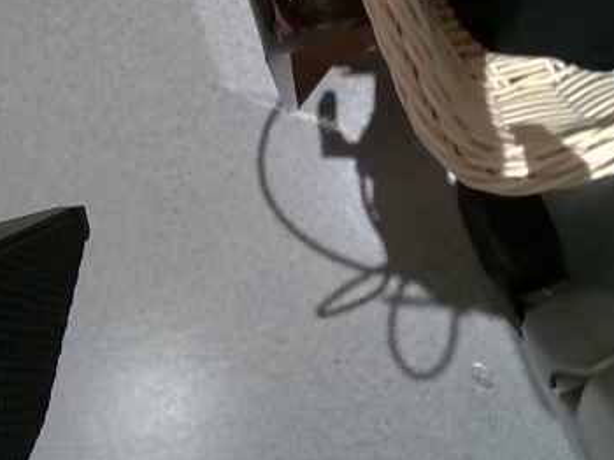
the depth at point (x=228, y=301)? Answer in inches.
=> 26.0 inches
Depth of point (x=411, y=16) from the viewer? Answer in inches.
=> 9.0 inches
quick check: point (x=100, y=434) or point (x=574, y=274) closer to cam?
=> Point (x=574, y=274)
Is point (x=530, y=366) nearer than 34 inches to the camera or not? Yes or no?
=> Yes
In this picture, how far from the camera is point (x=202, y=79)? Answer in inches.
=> 24.6 inches
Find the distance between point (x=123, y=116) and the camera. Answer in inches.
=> 25.4 inches
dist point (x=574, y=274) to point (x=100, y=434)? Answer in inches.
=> 19.0 inches
